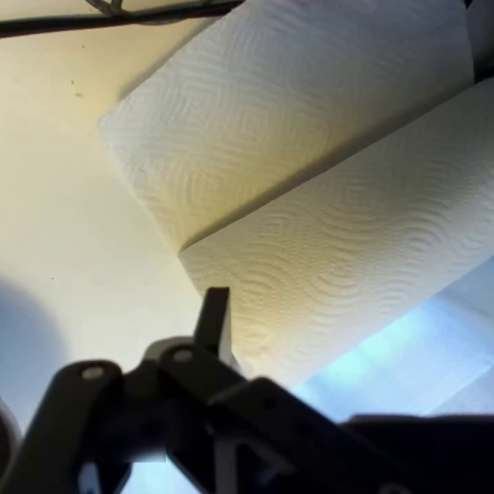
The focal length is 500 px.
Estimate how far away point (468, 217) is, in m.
0.34
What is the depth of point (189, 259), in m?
0.34
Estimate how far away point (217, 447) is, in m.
0.10
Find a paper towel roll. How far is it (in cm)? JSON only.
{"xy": [353, 248], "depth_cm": 32.2}
